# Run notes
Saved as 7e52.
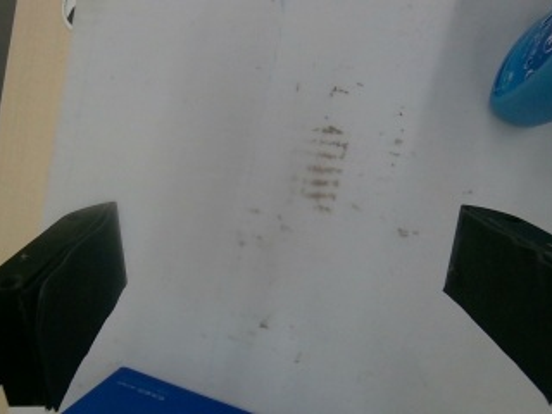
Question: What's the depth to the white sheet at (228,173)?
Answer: roughly 0.334 m

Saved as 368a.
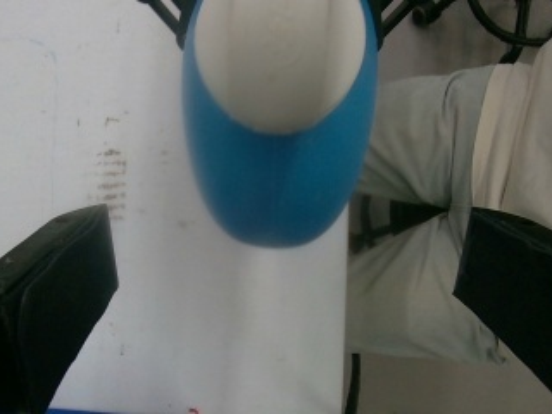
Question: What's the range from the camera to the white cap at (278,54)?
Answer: roughly 0.075 m

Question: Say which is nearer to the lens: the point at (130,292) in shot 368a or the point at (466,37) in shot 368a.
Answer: the point at (130,292) in shot 368a

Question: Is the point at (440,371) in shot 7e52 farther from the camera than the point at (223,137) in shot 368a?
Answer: yes

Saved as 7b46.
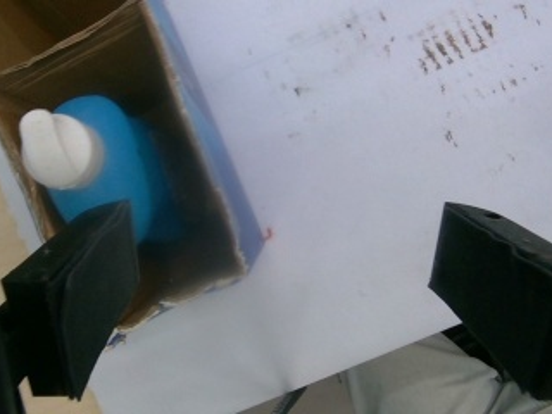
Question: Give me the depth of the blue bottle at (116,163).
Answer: roughly 0.178 m

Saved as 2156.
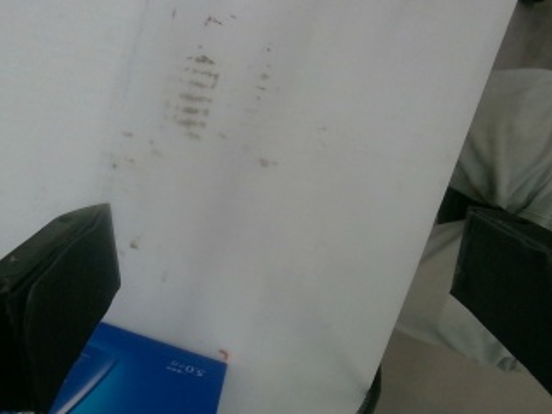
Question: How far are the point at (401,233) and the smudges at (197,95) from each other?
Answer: roughly 0.221 m

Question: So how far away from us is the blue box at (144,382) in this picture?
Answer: roughly 0.299 m

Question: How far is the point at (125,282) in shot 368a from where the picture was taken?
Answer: roughly 0.368 m

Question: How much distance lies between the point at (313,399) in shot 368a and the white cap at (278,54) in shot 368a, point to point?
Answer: roughly 0.371 m

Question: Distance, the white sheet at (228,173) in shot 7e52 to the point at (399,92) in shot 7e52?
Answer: roughly 0.158 m

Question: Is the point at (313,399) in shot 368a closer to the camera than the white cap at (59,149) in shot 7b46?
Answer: no

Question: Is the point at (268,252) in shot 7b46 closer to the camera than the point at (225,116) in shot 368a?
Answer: no

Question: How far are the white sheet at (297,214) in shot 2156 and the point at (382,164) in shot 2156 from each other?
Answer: roughly 0.087 m

